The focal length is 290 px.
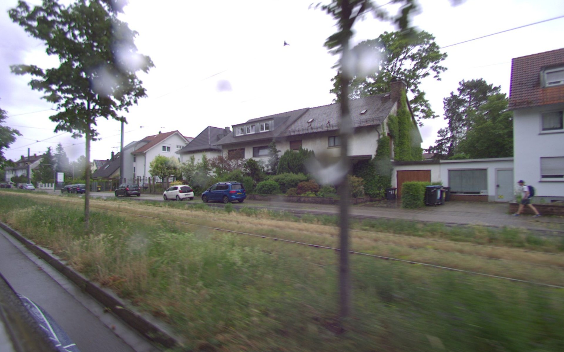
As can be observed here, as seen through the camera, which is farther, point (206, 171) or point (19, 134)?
point (206, 171)

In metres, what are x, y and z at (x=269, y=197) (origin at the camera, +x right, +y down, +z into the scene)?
(-0.71, 1.90, 25.73)

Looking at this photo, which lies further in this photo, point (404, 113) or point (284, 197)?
point (404, 113)

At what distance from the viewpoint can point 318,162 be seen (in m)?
27.1

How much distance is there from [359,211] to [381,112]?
11842 mm

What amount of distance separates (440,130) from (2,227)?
62.0m

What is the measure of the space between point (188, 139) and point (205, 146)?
2006 centimetres

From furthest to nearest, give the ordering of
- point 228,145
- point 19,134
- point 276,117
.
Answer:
point 276,117, point 228,145, point 19,134

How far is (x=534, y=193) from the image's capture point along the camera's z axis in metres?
13.6

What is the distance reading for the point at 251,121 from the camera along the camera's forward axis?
42.1m

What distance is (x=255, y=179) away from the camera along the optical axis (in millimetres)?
28752

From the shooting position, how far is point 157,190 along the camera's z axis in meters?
45.1

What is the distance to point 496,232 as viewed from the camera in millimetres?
20282

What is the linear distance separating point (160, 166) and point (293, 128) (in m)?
21.1

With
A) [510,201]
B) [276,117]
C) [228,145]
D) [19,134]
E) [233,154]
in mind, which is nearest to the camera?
[510,201]

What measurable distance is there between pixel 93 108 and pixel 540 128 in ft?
76.4

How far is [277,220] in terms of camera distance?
42.0 feet

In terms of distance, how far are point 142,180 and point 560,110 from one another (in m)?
53.8

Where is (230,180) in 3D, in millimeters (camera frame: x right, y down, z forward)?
(-4611, 562, 28682)

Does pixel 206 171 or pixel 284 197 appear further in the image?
pixel 206 171

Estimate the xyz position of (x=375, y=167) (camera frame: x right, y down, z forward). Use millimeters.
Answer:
(8149, -568, 24435)

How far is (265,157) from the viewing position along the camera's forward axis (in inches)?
1306

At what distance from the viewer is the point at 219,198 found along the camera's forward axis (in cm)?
2396
